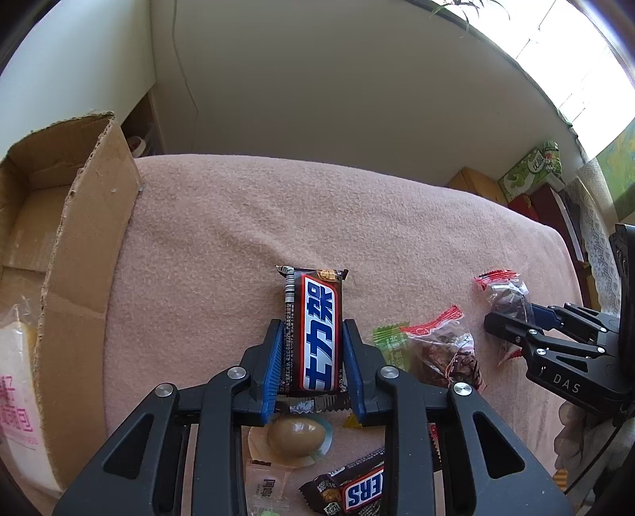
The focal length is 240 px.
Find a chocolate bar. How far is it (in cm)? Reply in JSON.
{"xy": [312, 355], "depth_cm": 10.3}
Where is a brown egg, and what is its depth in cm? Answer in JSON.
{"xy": [292, 436], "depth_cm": 9.5}
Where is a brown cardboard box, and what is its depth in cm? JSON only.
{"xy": [468, 180], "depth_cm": 67.0}
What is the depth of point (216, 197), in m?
0.145
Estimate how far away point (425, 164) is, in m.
0.677
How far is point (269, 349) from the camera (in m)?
0.092
